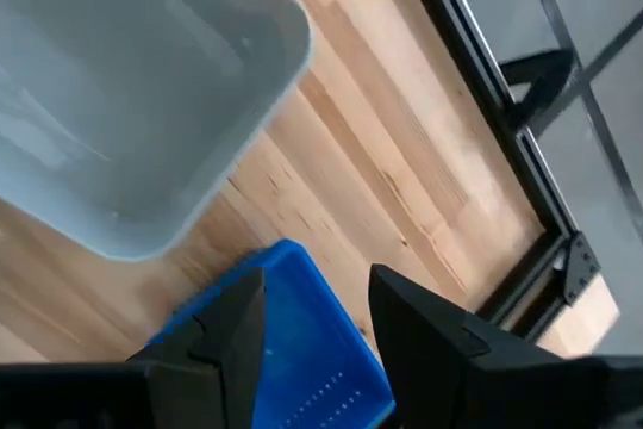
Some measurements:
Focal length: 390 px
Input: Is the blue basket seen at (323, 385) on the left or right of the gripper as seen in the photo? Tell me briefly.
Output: Right, as far as I can tell.
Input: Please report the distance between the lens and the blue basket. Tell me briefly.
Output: Maybe 338 millimetres.
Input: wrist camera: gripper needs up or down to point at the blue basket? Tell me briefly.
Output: Shift down, then it points at the blue basket.
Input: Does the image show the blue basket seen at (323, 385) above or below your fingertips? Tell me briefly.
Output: The blue basket seen at (323, 385) appears below the fingertips in the image.
